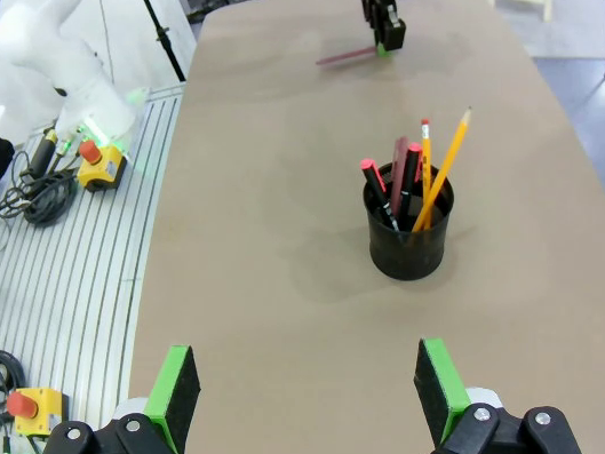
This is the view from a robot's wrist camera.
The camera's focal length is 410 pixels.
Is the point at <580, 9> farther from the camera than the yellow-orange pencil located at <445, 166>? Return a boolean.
true

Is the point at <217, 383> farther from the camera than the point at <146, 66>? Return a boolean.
false

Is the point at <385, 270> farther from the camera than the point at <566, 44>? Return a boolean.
false

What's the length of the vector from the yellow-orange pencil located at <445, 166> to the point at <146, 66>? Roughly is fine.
Looks like 205 centimeters.

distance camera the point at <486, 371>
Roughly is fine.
It's about 36 centimeters away.

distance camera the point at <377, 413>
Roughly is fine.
36 centimeters, roughly.

